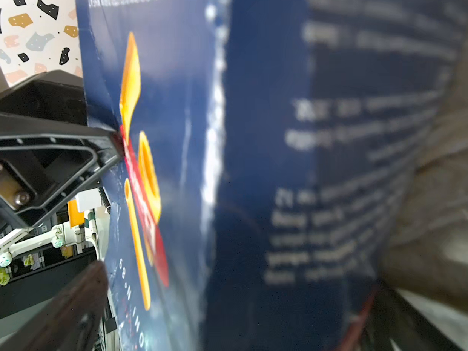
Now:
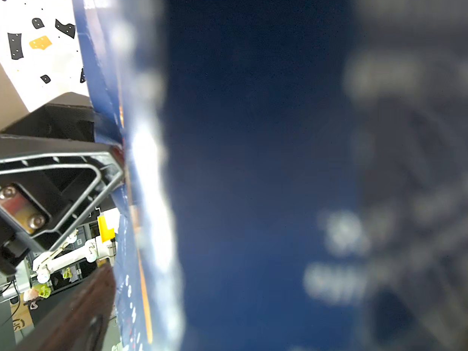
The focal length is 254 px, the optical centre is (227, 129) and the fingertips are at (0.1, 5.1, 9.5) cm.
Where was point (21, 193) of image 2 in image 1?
[8, 170]
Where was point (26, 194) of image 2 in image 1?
[13, 171]
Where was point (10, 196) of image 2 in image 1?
out of view
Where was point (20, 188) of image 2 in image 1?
[8, 165]
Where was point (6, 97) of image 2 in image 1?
out of view
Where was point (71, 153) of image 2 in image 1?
[69, 135]
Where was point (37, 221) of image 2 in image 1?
[23, 198]
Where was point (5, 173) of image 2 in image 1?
out of view
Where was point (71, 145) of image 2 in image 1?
[68, 127]
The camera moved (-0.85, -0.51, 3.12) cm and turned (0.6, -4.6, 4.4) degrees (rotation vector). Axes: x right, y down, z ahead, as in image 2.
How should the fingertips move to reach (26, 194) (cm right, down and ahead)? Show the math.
Match in image 1: (13, 171)
Lens distortion: small
Corrected for the turn = (13, 171) rotated by (-0.6, 4.6, -4.4) degrees = (49, 186)
Parallax in x = 49 - 26 = 23 px
Pixels from centre = 49 - 227 = -178 px
Depth = (focal length × move right - pixels from centre × move ahead) / parallax = (254 × (-0.85) - (-178) × 3.12) / 23 = (-215.9 - (-555.36)) / 23 = 339.46 / 23 = 14.8 cm
Right of the camera ≈ -11.7 cm
Down from the camera ≈ 3.5 cm
From the fingertips = (right, down, depth) - fingertips = (-11.7, 3.5, 14.8) - (0.1, 5.1, 9.5) = (-11.8, -1.6, 5.3) cm
Between the fingers? no
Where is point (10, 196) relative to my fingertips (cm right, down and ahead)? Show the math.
Match in image 1: out of view, so can't triangulate
Depth by eye ≈ 13.6 cm
Right of the camera ≈ -11.6 cm
Down from the camera ≈ 3.4 cm
From the fingertips = (right, down, depth) - fingertips = (-11.6, 3.4, 13.6) - (0.1, 5.1, 9.5) = (-11.7, -1.7, 4.1) cm
Between the fingers? no
